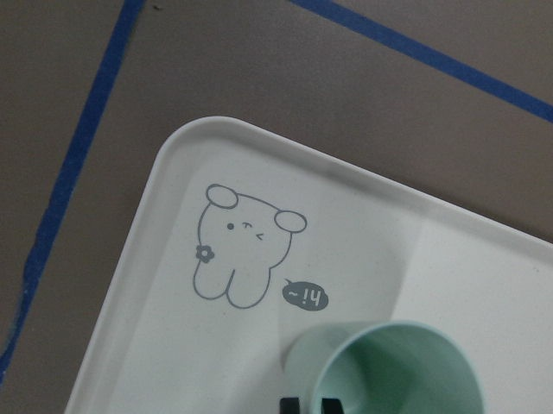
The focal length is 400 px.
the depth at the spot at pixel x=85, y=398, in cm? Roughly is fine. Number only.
21
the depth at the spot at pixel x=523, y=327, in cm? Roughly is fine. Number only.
26
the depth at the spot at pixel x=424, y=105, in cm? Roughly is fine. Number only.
24
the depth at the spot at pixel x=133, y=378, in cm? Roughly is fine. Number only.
22
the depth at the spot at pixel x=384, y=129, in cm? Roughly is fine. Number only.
24
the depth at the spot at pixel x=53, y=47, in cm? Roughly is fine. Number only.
21
